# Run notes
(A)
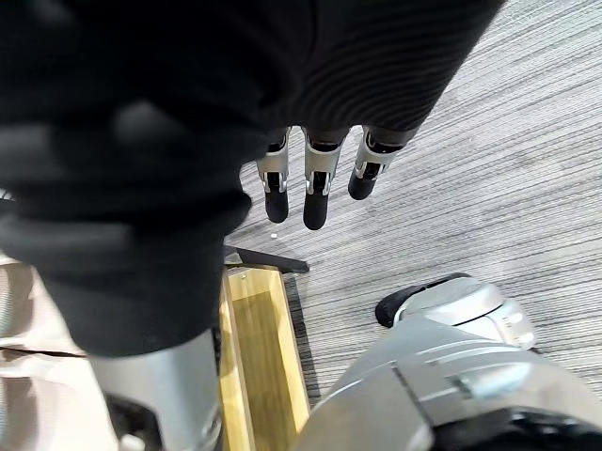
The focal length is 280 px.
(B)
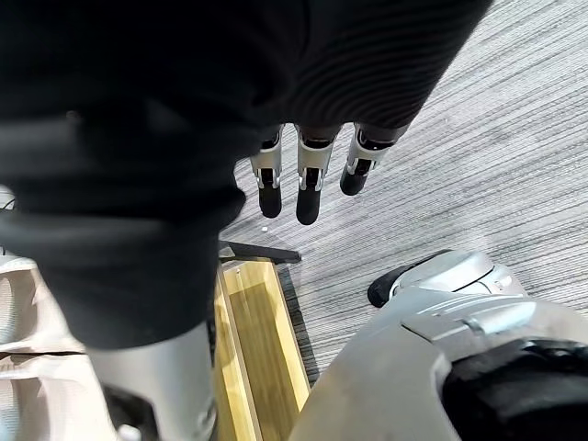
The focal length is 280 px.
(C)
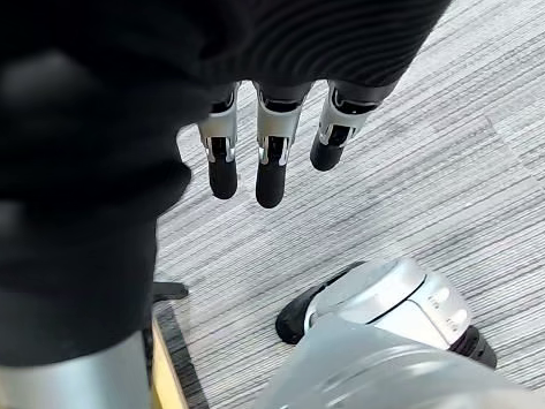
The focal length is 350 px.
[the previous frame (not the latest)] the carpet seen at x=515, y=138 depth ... 18.3 in
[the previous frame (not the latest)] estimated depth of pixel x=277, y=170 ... 6.2 in
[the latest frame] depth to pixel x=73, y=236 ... 1.8 in
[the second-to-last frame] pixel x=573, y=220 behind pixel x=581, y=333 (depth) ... 12.1 in
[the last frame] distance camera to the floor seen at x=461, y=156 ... 20.6 in
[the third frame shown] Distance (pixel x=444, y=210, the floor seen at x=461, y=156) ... 3.2 in
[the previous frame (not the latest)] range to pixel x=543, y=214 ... 17.2 in
